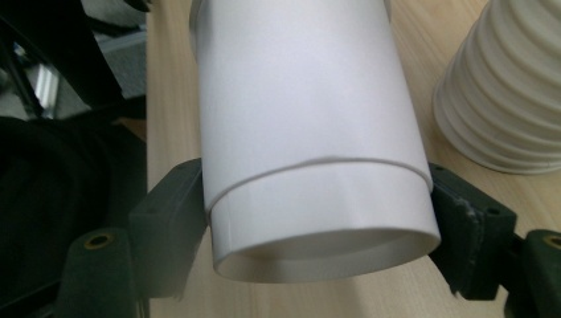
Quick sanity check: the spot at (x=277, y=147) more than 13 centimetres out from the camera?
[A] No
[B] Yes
[A] No
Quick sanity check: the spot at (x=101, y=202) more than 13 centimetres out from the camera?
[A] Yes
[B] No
[A] Yes
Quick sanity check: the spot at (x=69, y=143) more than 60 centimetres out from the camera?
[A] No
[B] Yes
[A] No
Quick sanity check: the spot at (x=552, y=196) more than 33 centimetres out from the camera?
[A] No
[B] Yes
[A] No
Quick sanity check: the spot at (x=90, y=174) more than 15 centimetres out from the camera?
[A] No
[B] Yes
[B] Yes
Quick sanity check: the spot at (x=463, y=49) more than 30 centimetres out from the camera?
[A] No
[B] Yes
[A] No
